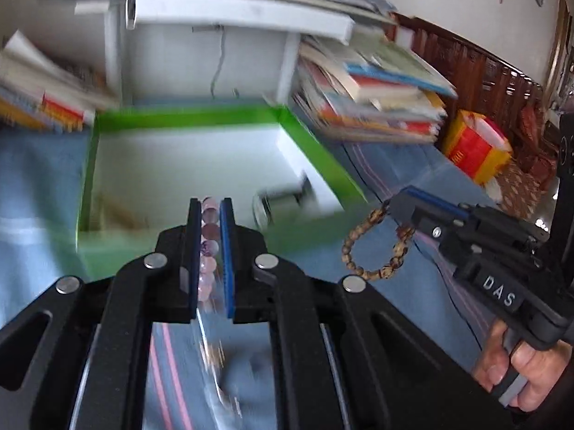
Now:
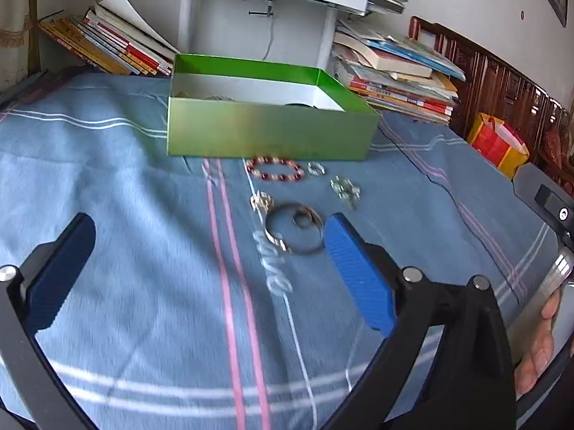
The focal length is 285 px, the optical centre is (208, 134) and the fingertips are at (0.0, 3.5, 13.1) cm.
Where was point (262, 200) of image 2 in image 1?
[216, 355]
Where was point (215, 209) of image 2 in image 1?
[159, 364]
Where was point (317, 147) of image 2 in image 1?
[285, 249]
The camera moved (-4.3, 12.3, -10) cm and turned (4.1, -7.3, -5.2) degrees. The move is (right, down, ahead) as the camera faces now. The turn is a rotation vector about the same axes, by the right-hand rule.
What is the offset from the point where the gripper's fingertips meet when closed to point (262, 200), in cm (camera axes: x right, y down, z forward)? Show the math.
Match in image 1: (216, 355)
Lens distortion: too large to triangulate
Depth ≈ 27.1 cm
Right of the camera ≈ 5.4 cm
Down from the camera ≈ 6.5 cm
From the fingertips = (right, down, depth) - fingertips = (5.4, 6.5, 27.1) - (0.0, 3.5, 13.1) = (5.4, 3.0, 14.0) cm
Is that point where the fingertips would close? no
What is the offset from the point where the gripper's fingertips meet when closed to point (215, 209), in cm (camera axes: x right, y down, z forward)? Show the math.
Match in image 1: (159, 364)
Lens distortion: too large to triangulate
Depth ≈ 26.0 cm
Right of the camera ≈ 0.7 cm
Down from the camera ≈ 7.0 cm
From the fingertips = (right, down, depth) - fingertips = (0.7, 7.0, 26.0) - (0.0, 3.5, 13.1) = (0.7, 3.5, 12.9) cm
Is that point where the fingertips would close? no
